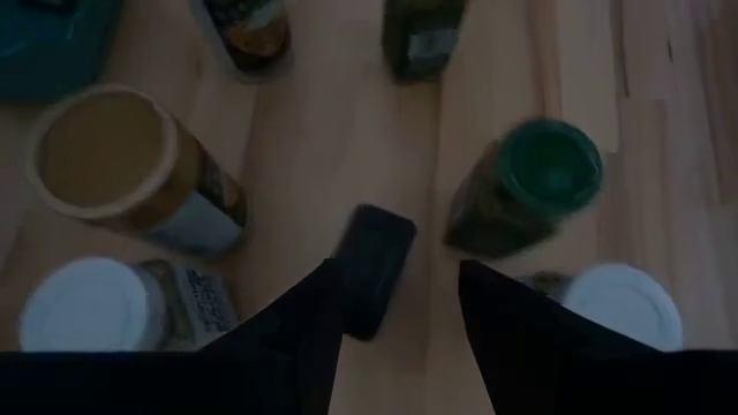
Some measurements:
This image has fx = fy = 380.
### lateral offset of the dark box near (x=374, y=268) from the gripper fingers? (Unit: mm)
9 millimetres left, roughly.

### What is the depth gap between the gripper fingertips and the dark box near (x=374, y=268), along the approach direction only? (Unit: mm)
50 millimetres along the approach axis.

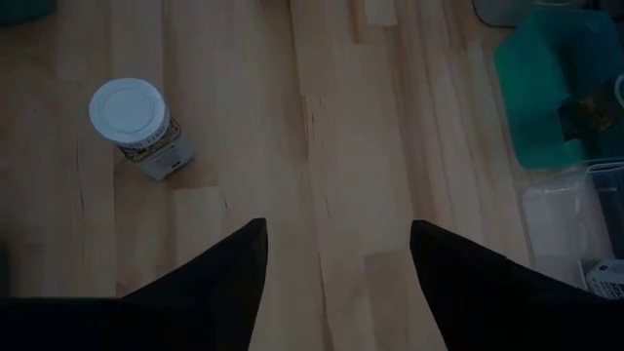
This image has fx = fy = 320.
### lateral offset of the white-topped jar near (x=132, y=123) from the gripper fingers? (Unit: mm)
125 millimetres left, roughly.

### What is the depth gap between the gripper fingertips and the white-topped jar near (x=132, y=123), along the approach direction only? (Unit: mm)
102 millimetres along the approach axis.

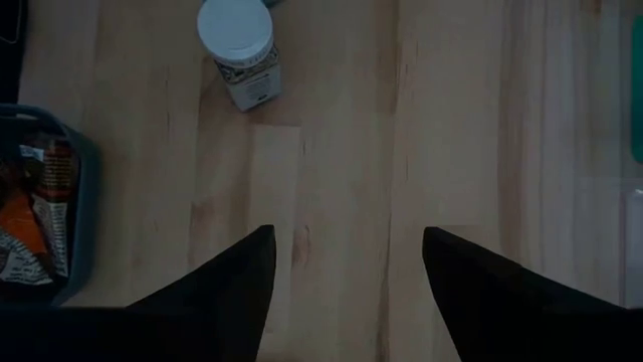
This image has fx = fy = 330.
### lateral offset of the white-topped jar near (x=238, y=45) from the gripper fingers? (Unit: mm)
62 millimetres left, roughly.

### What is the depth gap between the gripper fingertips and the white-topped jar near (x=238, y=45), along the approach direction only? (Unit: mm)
117 millimetres along the approach axis.

